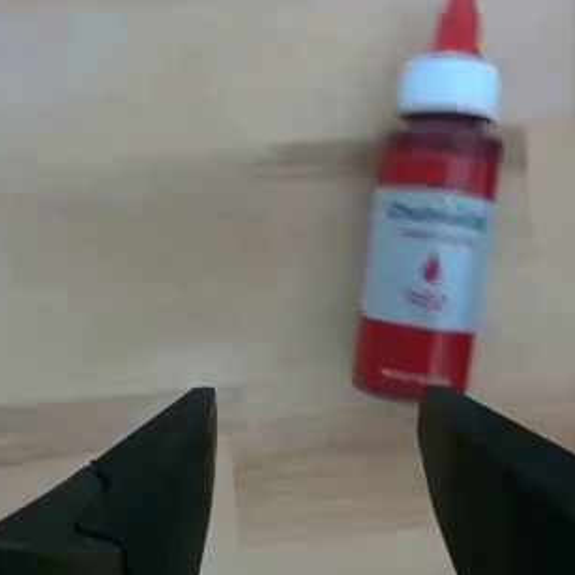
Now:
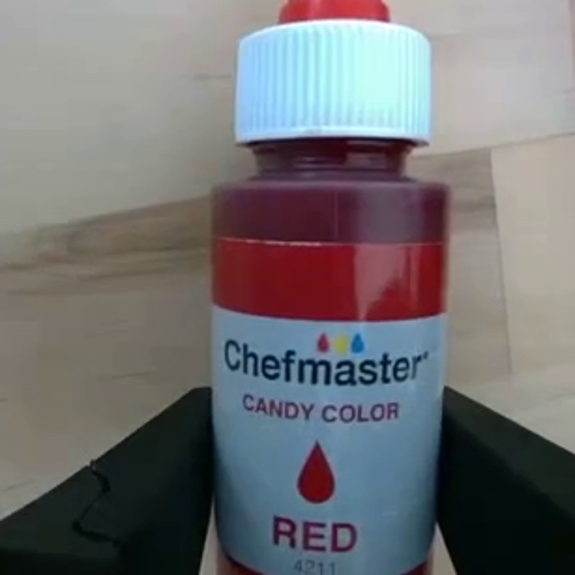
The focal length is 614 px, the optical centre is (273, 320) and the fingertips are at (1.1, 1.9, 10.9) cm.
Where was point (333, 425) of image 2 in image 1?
[443, 245]
